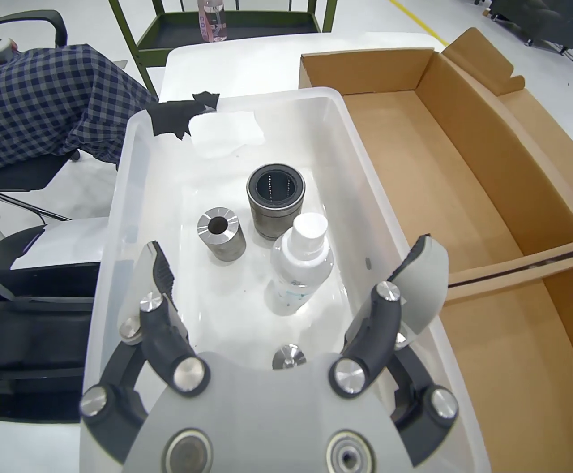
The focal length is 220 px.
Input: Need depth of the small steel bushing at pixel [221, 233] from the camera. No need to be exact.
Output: 20 cm
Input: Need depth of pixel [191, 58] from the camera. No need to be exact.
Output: 40 cm
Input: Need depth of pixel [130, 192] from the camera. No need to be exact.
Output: 17 cm
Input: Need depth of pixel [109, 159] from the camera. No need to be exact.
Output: 54 cm
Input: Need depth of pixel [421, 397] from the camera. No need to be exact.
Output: 7 cm
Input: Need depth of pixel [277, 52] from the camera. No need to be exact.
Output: 40 cm
